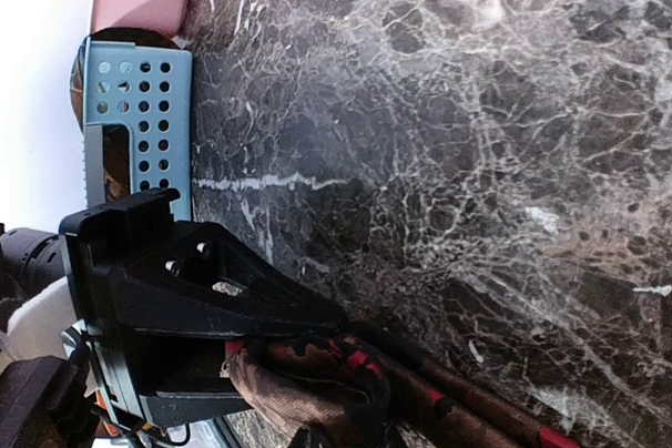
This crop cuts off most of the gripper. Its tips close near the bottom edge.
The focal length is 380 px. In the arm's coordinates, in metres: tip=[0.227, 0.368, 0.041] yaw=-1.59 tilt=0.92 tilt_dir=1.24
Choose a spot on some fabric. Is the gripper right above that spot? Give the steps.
Fabric: pixel (363, 380)
Going straight down, the gripper lands at: (406, 409)
Error right in the picture ≈ -0.007 m
Error up in the picture ≈ 0.012 m
Picture right, in the arm's axes = (cos(yaw), sin(yaw)) = (cos(-1.59), sin(-1.59)) = (-0.019, -1.000)
Picture up, in the arm's axes = (-sin(yaw), cos(yaw)) = (1.000, -0.019)
Move = error right · picture right + error up · picture up = -0.007 · (-0.019, -1.000) + 0.012 · (1.000, -0.019) = (0.012, 0.007) m
Goal = tip + move = (0.227, 0.368) + (0.012, 0.007) = (0.239, 0.375) m
Length of the move = √(0.012² + 0.007²) = 0.014 m
Lined up (within 0.02 m)? 0.014 < 0.02, so yes
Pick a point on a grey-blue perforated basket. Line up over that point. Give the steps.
Grey-blue perforated basket: pixel (136, 87)
Going straight down, the gripper lands at: (406, 409)
Error right in the picture ≈ -0.219 m
Error up in the picture ≈ 0.138 m
Picture right, in the arm's axes = (cos(yaw), sin(yaw)) = (cos(-1.59), sin(-1.59)) = (-0.019, -1.000)
Picture up, in the arm's axes = (-sin(yaw), cos(yaw)) = (1.000, -0.019)
Move = error right · picture right + error up · picture up = -0.219 · (-0.019, -1.000) + 0.138 · (1.000, -0.019) = (0.142, 0.216) m
Goal = tip + move = (0.227, 0.368) + (0.142, 0.216) = (0.369, 0.584) m
Length of the move = √(0.142² + 0.216²) = 0.258 m
Lined up already (within 0.02 m)? 0.258 ≥ 0.02, so no
